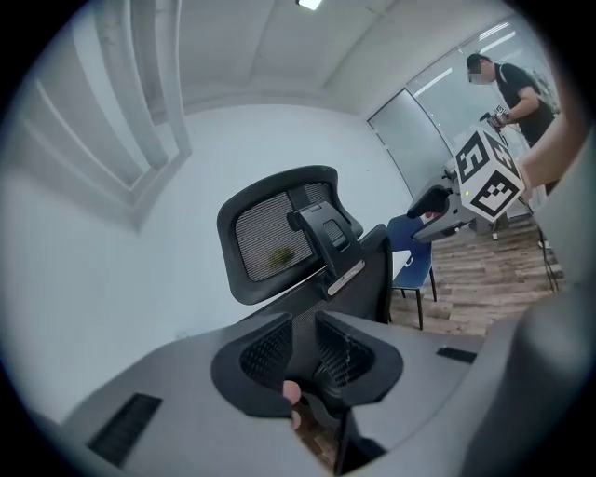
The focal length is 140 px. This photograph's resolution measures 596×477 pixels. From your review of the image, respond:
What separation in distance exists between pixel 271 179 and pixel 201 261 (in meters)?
0.757

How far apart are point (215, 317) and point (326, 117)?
2332mm

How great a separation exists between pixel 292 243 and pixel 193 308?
80.0 cm

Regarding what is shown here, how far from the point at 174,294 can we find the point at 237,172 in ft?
2.844

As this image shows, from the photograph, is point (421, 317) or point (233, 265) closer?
point (233, 265)

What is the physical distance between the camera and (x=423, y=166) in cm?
165.5

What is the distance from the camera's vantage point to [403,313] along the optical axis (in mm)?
1423

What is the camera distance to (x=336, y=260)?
0.627 feet

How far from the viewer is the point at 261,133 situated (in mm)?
1027

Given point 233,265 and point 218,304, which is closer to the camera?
point 233,265

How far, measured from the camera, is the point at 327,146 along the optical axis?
134.0 centimetres

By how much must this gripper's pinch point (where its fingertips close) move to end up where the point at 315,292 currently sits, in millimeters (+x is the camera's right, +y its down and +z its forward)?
(16, 32, 104)

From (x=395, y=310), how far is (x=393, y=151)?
8.288 ft

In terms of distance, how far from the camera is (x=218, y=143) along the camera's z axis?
857 mm

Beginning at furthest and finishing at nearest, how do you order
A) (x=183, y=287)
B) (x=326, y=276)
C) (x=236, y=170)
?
(x=236, y=170) > (x=183, y=287) > (x=326, y=276)

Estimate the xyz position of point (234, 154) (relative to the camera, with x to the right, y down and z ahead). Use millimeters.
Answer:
(-490, -630, 897)

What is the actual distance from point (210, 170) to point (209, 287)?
2.475ft

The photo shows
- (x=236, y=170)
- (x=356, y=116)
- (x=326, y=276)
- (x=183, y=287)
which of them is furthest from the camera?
(x=356, y=116)

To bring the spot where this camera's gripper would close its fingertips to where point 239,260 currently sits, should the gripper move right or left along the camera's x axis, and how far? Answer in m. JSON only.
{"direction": "left", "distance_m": 0.110}

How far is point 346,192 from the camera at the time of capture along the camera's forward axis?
1.307m

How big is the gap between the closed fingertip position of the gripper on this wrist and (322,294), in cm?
10.7

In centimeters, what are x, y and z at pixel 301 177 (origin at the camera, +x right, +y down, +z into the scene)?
(0.2, -10.3, 22.5)

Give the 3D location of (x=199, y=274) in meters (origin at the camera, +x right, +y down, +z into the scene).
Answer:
(-0.568, 0.203, 0.684)

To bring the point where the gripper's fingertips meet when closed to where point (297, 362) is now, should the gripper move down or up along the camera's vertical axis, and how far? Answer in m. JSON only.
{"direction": "down", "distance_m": 0.239}

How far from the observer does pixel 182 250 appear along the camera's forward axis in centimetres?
66.5

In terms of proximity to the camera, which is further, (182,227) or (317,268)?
(182,227)

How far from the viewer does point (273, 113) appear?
113.3 cm
